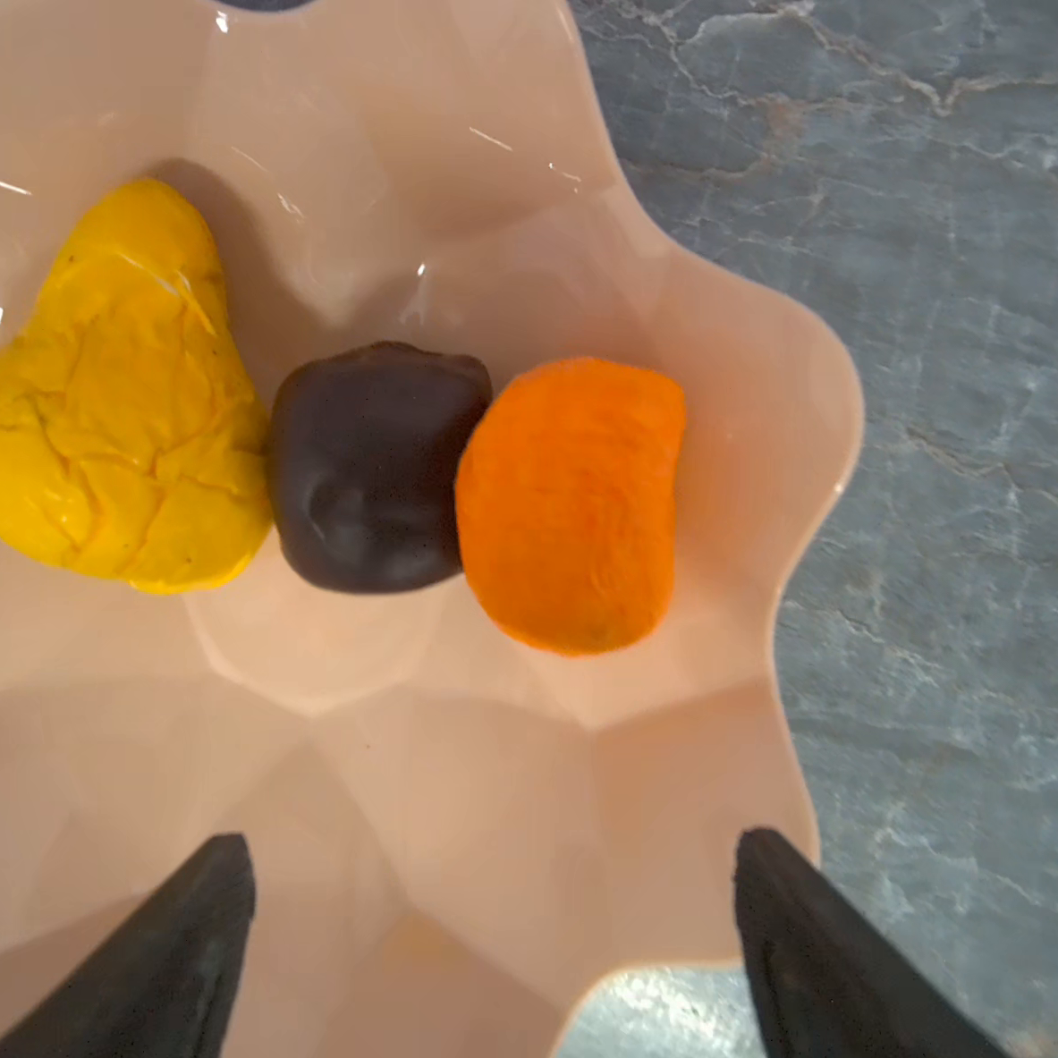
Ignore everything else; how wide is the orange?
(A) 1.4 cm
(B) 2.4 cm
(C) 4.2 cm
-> (C) 4.2 cm
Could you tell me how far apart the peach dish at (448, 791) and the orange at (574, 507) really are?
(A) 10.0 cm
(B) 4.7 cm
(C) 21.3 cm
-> (A) 10.0 cm
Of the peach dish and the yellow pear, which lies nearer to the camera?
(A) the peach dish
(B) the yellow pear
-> (B) the yellow pear
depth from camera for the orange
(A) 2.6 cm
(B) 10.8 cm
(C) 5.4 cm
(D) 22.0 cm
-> (B) 10.8 cm
